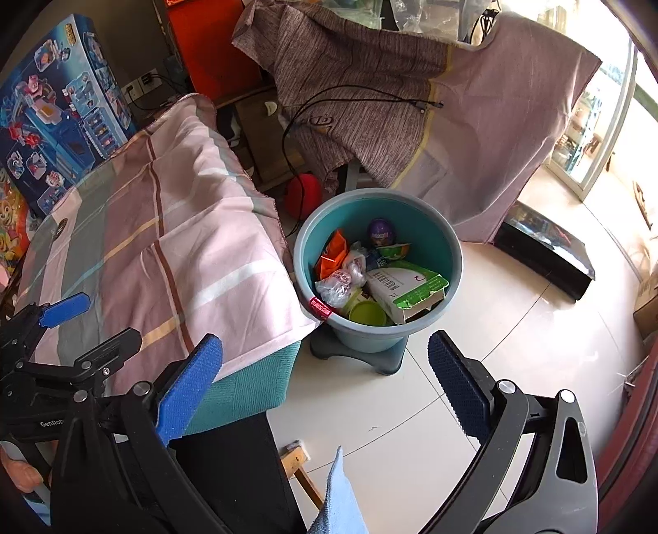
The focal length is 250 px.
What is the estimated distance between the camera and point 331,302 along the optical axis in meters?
0.347

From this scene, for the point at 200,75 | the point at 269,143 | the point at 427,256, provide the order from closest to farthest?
the point at 427,256 → the point at 200,75 → the point at 269,143

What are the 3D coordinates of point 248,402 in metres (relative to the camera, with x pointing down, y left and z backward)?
(0.130, 0.073, -0.204)

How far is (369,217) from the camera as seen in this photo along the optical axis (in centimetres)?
42.8

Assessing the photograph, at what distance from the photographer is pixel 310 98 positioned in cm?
47.4

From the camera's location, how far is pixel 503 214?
1.808 ft

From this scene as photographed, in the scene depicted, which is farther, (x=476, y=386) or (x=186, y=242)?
(x=186, y=242)

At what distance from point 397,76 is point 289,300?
592 mm

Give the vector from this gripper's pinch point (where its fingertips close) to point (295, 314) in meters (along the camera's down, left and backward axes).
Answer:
(0.014, 0.031, -0.120)

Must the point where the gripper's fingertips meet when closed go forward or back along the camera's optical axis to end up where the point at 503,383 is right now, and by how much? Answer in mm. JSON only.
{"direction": "back", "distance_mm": 66}

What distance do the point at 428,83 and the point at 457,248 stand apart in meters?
0.415

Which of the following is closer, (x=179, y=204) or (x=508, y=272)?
(x=179, y=204)

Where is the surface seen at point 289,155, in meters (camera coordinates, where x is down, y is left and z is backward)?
(-0.367, 0.122, -0.792)

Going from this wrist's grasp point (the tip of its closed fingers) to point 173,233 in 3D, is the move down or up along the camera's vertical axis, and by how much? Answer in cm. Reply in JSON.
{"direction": "up", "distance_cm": 7.7}

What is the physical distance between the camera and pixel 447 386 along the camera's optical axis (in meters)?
0.085

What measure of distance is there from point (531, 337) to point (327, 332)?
676 mm

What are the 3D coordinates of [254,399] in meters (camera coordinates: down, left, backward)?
(0.126, 0.066, -0.205)

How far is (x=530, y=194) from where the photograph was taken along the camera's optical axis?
0.924m

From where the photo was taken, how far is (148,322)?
24.2 centimetres

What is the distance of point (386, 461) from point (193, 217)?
69.5 centimetres

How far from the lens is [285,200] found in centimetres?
87.6

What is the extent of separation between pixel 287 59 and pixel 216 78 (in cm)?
26.0

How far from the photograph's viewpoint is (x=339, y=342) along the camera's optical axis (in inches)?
23.44

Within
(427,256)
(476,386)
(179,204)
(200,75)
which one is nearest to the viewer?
(476,386)

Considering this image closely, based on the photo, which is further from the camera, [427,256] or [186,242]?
[427,256]

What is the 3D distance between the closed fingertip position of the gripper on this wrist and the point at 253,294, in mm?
136

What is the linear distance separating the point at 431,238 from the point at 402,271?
0.260 ft
